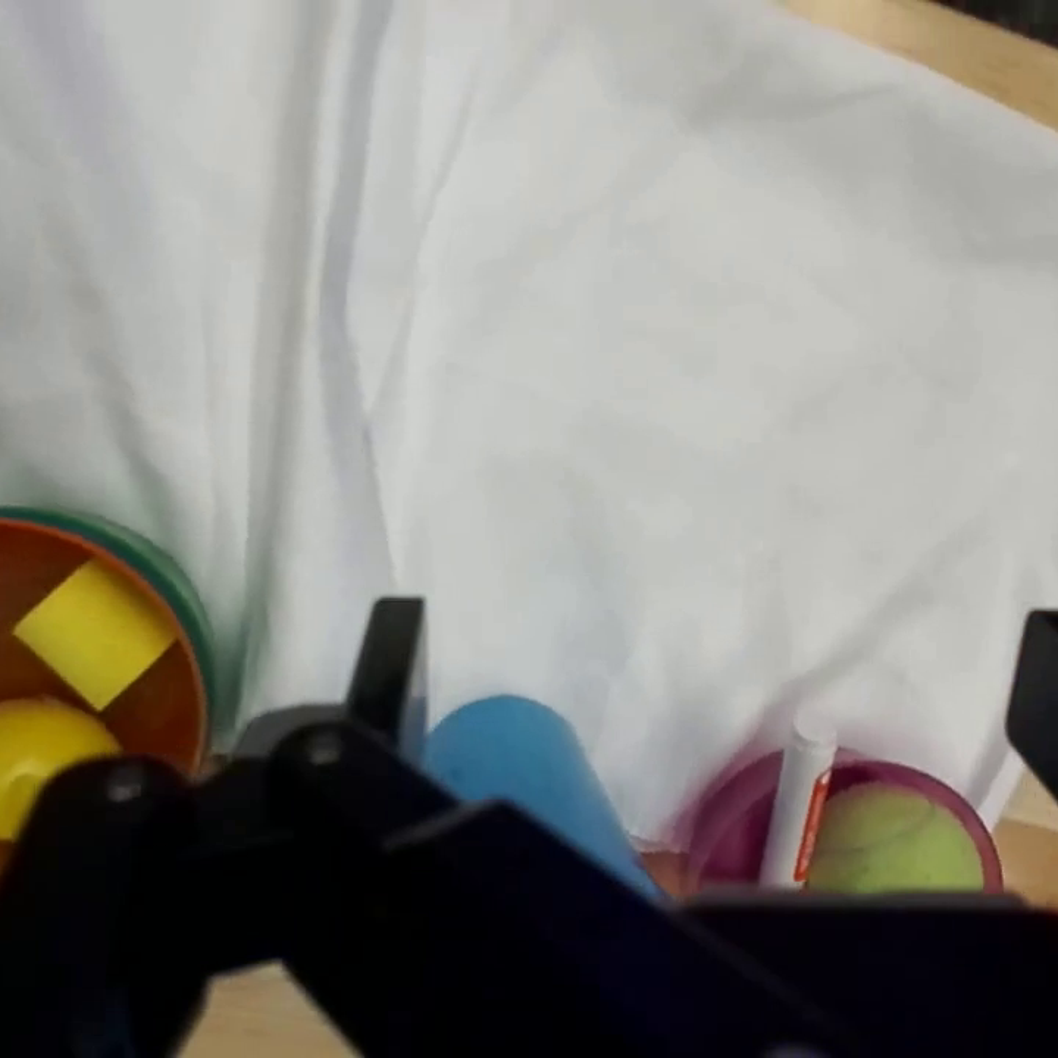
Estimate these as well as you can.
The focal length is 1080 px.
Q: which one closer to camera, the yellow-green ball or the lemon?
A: lemon
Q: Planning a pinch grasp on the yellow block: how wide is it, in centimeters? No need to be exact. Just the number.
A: 4
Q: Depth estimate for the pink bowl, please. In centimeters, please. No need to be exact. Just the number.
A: 42
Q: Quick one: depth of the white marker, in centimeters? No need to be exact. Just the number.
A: 41
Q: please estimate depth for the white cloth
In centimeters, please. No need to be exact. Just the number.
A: 41
